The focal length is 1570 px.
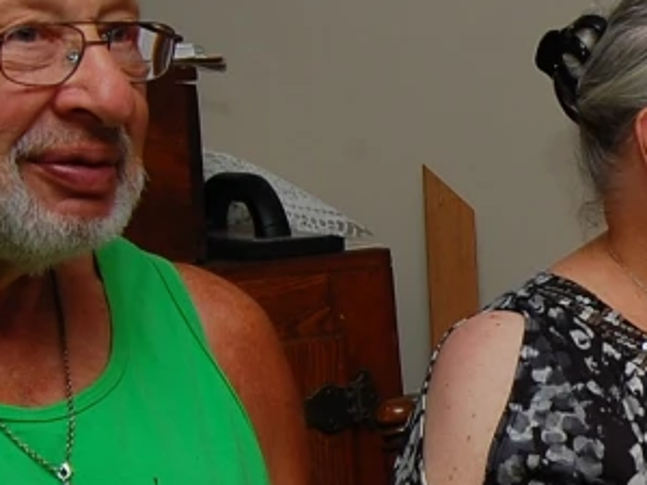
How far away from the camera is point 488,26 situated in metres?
1.83

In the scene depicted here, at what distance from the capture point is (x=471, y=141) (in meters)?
1.84

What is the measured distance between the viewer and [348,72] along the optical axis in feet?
6.99

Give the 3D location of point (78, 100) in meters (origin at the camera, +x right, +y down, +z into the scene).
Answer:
(-0.18, -0.11, 1.18)

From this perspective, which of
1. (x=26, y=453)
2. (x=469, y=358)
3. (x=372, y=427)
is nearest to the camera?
(x=26, y=453)

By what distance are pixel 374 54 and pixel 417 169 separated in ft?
0.61

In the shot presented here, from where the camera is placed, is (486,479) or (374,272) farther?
(374,272)

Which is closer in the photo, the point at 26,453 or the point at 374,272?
the point at 26,453

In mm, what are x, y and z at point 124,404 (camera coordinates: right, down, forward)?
(-157, 128, 1240)

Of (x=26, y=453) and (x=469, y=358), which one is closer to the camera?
(x=26, y=453)

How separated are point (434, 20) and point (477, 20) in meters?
0.10

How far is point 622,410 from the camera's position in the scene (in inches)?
52.4

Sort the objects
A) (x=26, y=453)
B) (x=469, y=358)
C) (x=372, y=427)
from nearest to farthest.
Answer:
(x=26, y=453) → (x=469, y=358) → (x=372, y=427)

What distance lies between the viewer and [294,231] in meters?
1.96

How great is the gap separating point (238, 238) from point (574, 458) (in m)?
0.68

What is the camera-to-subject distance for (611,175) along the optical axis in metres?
1.48

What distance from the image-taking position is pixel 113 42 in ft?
3.99

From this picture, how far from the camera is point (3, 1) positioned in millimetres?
1174

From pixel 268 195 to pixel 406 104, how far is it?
0.20 meters

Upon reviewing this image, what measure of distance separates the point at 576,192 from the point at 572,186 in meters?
0.02

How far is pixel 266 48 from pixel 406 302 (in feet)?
1.58

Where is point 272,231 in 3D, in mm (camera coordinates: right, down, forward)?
(-61, -13, 1900)

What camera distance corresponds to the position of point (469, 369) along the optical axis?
137 cm
